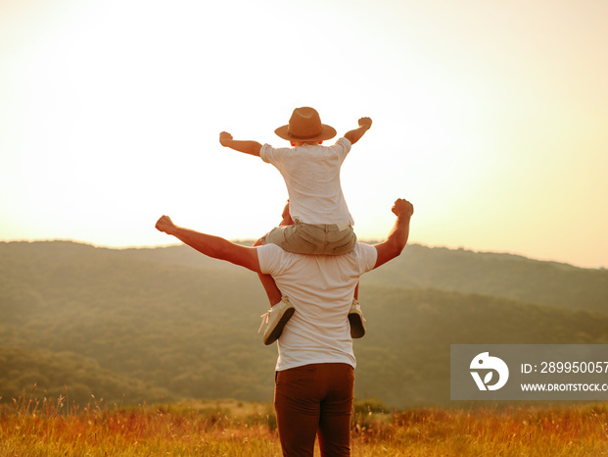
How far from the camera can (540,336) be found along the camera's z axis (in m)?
69.8

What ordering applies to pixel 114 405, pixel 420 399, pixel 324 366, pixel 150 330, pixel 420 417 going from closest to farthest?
pixel 324 366 → pixel 114 405 → pixel 420 417 → pixel 420 399 → pixel 150 330

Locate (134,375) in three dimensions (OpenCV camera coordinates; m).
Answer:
(-18.84, 16.28, 62.51)

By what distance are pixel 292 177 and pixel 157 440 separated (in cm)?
534

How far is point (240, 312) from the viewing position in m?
74.6

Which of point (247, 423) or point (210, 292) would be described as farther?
point (210, 292)

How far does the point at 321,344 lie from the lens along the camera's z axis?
11.3ft

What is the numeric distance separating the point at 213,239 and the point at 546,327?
7648 centimetres

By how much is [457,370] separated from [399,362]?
19.1 metres

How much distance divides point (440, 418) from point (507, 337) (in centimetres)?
6426

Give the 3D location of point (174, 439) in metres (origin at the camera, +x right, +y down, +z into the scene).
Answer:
(-1.80, 2.95, 7.85)

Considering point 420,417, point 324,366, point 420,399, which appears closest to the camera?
point 324,366

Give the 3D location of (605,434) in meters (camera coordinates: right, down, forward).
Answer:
(4.34, 2.97, 8.19)

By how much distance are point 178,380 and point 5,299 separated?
29715 millimetres

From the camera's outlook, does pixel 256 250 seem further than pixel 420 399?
No

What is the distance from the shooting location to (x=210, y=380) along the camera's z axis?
61294 millimetres

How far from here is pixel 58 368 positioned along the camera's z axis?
2342 inches

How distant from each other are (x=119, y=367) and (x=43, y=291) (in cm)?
2131

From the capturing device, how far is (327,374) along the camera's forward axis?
340cm

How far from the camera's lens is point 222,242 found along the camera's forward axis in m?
3.43

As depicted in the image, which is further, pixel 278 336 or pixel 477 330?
pixel 477 330

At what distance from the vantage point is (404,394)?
2322 inches

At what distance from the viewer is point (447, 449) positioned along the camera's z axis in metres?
7.43
